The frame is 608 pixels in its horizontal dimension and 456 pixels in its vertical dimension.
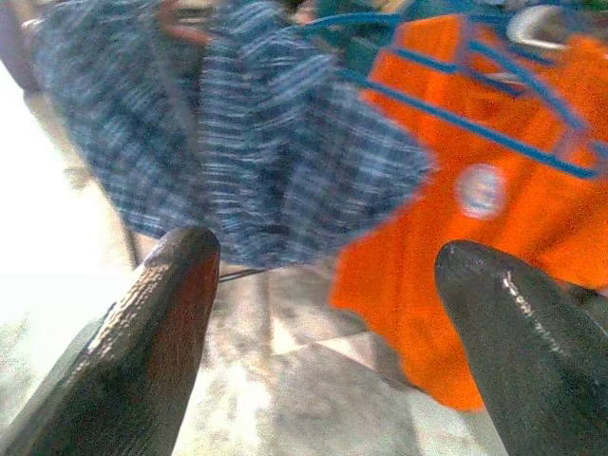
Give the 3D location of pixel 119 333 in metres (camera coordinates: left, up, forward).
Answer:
(0.029, -0.016, 0.059)

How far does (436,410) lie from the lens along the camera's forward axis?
2.804 ft

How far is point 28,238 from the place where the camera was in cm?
100.7

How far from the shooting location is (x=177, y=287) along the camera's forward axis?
0.232 feet

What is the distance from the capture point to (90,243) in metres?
1.025

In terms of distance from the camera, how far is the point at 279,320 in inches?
37.38

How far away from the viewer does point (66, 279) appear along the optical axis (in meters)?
0.941

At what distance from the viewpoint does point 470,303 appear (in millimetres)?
85

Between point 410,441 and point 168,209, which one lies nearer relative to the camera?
point 168,209

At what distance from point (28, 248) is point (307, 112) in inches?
39.85

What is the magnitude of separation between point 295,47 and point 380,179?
11.3 centimetres

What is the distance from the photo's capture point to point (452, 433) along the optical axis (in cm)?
82.7

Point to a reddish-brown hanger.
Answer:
(183, 32)

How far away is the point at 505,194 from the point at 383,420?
567 mm

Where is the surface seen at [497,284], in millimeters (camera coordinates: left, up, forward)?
(-37, -11, 75)

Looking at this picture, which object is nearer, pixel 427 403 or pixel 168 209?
pixel 168 209

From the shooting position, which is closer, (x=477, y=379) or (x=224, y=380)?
(x=477, y=379)

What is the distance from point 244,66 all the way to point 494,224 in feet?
1.317
